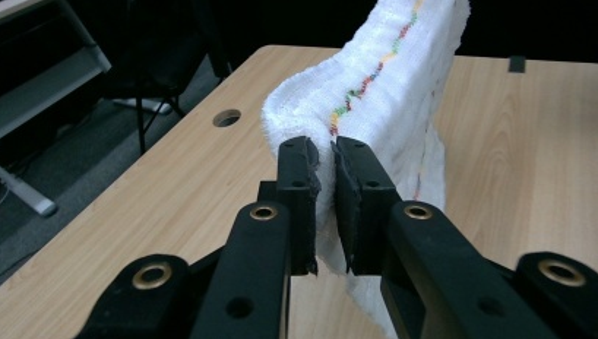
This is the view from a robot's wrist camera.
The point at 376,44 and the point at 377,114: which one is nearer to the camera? the point at 377,114
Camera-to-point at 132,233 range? 39.3 cm
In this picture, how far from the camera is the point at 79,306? 33.4 cm
